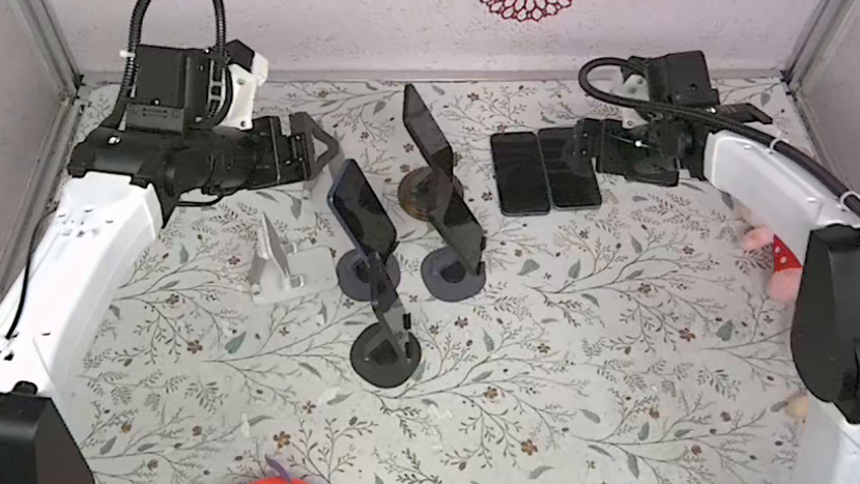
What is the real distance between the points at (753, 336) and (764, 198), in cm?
39.5
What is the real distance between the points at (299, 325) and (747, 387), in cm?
54.5
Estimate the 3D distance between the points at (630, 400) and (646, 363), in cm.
5.4
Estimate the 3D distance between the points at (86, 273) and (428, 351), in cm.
53.2
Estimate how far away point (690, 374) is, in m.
0.925
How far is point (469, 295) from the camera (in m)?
0.991
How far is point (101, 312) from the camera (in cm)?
52.3
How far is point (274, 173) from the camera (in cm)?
72.4
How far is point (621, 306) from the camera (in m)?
0.985
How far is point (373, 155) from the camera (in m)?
1.142
